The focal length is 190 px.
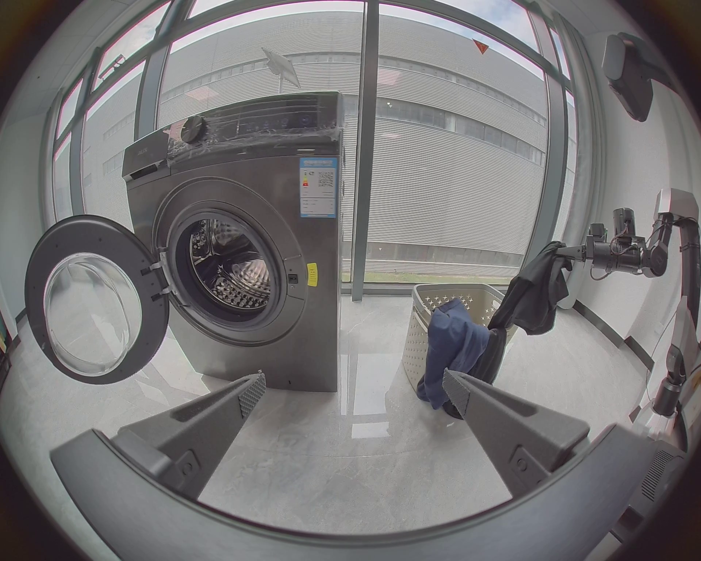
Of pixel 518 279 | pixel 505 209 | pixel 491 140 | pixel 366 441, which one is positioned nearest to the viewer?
pixel 518 279

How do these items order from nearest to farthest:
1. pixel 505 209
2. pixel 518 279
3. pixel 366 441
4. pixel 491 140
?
1. pixel 518 279
2. pixel 366 441
3. pixel 491 140
4. pixel 505 209

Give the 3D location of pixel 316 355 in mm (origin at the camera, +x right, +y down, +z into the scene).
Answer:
(-97, 220, 526)

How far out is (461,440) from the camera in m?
0.451

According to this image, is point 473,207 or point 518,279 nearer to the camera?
point 518,279

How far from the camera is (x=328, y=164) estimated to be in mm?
306

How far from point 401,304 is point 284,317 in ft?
2.904

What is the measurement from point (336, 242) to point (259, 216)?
166mm

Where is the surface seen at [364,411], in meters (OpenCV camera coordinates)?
(0.051, 0.455, 0.576)

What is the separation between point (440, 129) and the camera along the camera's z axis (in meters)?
0.888

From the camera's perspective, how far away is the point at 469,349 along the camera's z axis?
42.5 centimetres

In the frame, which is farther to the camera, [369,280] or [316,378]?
[369,280]

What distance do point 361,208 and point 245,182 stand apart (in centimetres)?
71.7

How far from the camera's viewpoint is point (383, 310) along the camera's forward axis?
1127 millimetres

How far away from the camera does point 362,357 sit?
804mm

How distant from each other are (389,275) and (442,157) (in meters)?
0.851

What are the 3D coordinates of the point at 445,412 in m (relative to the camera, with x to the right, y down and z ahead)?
(0.343, 0.479, 0.553)

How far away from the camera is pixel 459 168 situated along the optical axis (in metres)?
0.999

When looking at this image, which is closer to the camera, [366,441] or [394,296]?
[366,441]

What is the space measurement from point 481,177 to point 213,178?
1443 mm

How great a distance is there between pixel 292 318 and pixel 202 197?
354 mm

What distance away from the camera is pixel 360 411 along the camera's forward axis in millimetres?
575

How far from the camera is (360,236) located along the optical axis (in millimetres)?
1025
